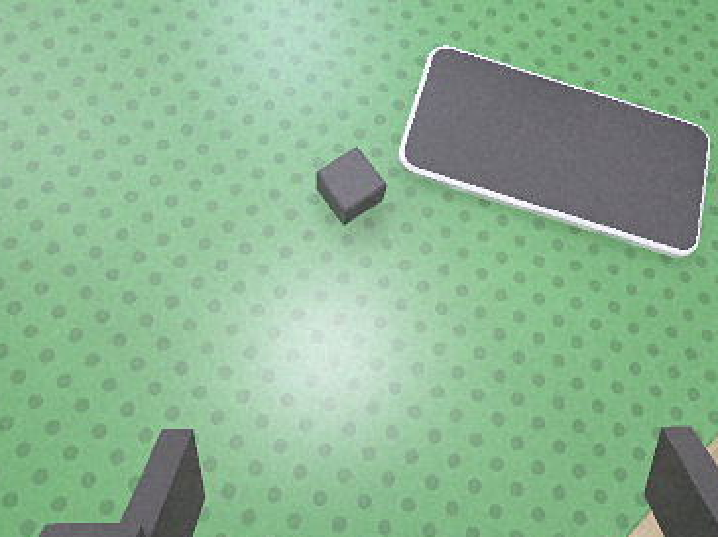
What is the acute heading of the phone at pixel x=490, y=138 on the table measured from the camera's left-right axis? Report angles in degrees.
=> approx. 17°
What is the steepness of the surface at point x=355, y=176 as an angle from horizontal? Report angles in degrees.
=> approx. 0°
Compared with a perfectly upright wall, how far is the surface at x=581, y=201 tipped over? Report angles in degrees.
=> approx. 90°
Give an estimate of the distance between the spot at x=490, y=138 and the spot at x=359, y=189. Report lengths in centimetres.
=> approx. 7.7 centimetres
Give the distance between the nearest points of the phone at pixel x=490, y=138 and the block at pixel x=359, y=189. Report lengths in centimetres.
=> approx. 1.8 centimetres
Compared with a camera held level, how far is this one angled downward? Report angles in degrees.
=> approx. 77°
